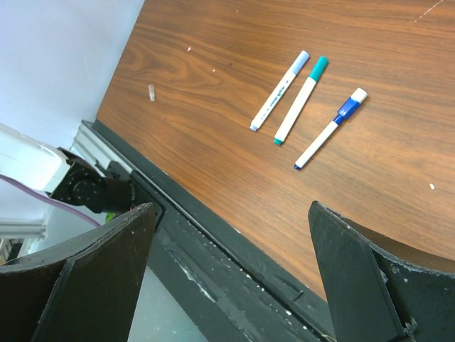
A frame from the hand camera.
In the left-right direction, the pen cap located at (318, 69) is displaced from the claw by 0.108 m to the right.
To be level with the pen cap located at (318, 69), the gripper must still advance 0.244 m.
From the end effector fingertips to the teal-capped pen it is 0.262 m.
